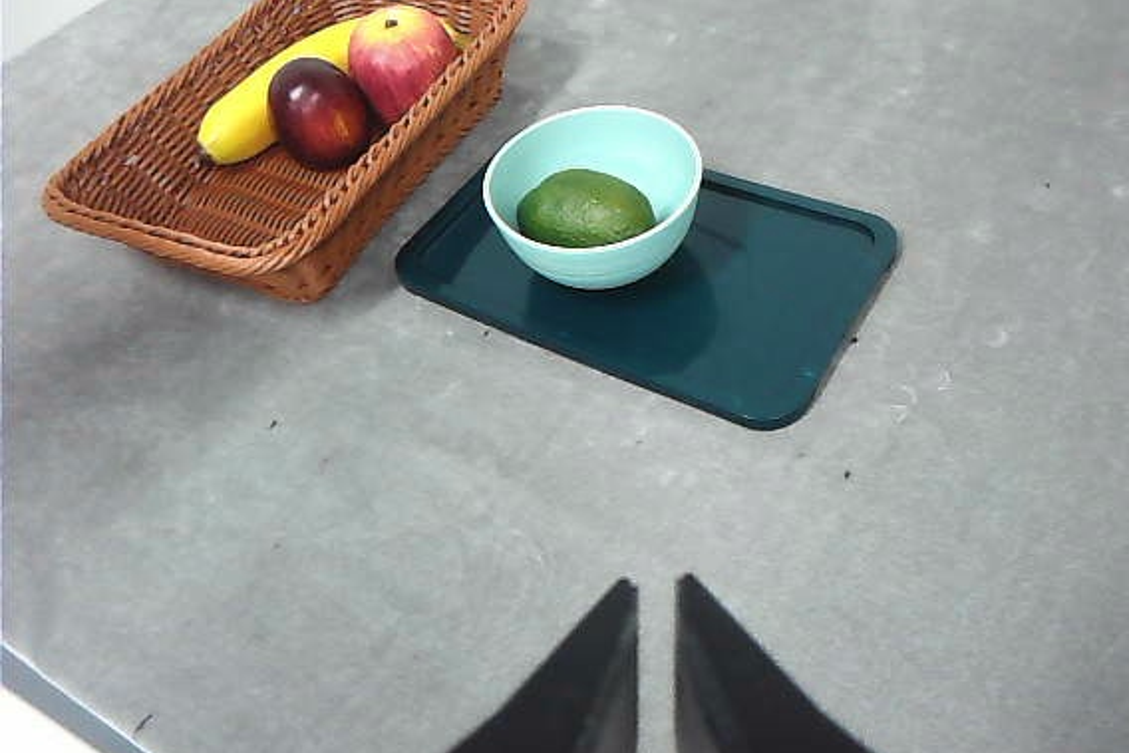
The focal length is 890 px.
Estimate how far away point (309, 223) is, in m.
0.485
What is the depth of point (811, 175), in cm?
56.2
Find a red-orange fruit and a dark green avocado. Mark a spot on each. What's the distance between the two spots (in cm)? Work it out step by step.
Red-orange fruit: at (400, 58), depth ≈ 56.0 cm
Dark green avocado: at (587, 211), depth ≈ 48.1 cm
Difference in the image plane ≈ 16.5 cm
Depth difference = 56.0 - 48.1 = 7.9 cm
Total distance = √(difference in the image plane² + depth difference²) = √(16.5² + 7.9²) = 18.3 cm
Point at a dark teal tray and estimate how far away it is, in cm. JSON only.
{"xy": [766, 306], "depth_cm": 49.4}
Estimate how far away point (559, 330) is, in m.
0.498
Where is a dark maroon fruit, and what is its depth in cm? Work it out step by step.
Pixel: (321, 112)
Edge pixels: (281, 136), (358, 88)
Span in pixels = √((358 - 281)² + (136 - 88)²) = 91 px
Real span ≈ 5.7 cm
Depth = focal length · real span / span in pixels = 890 · 5.7 / 91 = 55.7 cm
